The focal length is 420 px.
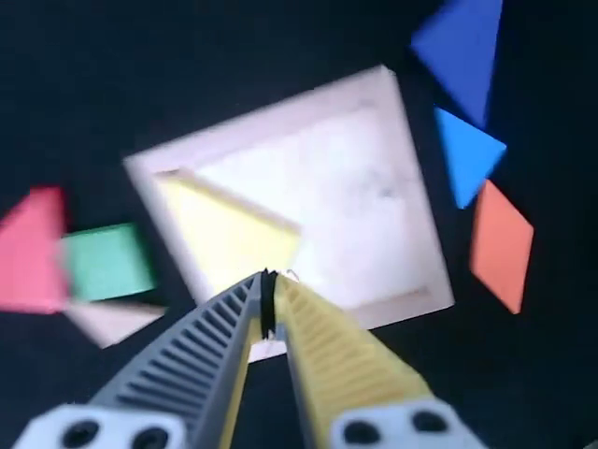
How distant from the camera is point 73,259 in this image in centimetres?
21.1

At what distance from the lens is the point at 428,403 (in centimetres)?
7.7

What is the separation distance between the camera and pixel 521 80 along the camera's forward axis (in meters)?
0.186

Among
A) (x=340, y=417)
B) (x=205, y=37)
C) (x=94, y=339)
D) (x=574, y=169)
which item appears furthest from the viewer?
(x=94, y=339)

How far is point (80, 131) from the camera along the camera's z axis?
0.640ft

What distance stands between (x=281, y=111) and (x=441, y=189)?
0.085 meters

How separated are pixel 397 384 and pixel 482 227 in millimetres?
145

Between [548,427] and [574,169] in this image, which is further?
[548,427]

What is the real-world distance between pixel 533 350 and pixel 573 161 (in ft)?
0.349

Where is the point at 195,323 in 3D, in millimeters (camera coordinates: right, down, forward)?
(-23, 25, 104)

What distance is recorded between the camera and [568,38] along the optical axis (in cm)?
18.0

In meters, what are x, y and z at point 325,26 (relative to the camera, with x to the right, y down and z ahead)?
(0.015, -0.080, 0.178)

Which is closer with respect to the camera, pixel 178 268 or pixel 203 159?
pixel 203 159

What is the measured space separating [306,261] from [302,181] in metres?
0.042

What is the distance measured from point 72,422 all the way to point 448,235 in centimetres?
18.4

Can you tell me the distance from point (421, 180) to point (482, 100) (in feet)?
0.139

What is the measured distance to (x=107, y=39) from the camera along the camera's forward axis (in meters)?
0.180

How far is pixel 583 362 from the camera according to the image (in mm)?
239

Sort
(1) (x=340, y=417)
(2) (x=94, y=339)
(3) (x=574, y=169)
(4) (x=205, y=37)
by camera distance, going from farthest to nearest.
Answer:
(2) (x=94, y=339) > (3) (x=574, y=169) > (4) (x=205, y=37) > (1) (x=340, y=417)

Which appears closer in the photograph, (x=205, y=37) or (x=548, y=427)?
(x=205, y=37)

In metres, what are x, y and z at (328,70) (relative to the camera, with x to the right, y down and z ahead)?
(0.017, -0.064, 0.185)

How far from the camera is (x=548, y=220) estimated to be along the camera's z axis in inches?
8.25

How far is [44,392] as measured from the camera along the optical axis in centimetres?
24.7
